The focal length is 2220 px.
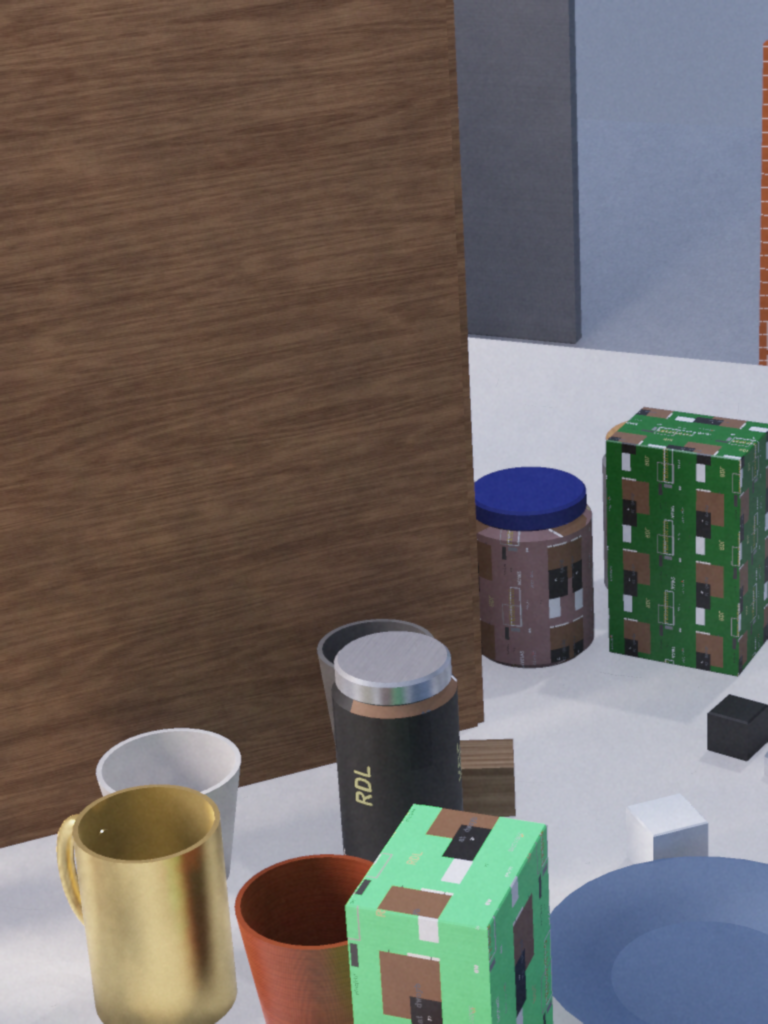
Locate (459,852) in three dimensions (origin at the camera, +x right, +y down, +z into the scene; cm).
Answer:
(3.6, 16.0, 104.5)

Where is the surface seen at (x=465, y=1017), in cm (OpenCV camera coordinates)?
(3.7, 23.1, 101.2)

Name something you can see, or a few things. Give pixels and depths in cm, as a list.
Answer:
- mug [152, 904]: 114.9 cm
- block [665, 830]: 127.8 cm

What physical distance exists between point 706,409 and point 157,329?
799 millimetres

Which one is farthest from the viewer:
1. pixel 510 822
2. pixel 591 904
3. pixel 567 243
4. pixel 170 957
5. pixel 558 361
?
pixel 567 243

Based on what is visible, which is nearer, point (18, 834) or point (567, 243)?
point (18, 834)

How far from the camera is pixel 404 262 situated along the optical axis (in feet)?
4.354

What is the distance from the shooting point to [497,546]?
1.504m

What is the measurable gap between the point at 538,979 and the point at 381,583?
38.1 cm

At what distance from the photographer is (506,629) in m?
1.527

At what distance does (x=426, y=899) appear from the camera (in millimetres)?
1011

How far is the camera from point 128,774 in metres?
1.327

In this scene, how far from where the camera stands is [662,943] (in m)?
1.231

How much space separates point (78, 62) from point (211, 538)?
0.301 m

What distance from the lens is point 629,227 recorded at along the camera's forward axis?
503.2 centimetres

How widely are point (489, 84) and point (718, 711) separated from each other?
115.73 inches

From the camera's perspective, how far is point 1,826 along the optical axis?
1361mm

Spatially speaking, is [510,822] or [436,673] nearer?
[510,822]
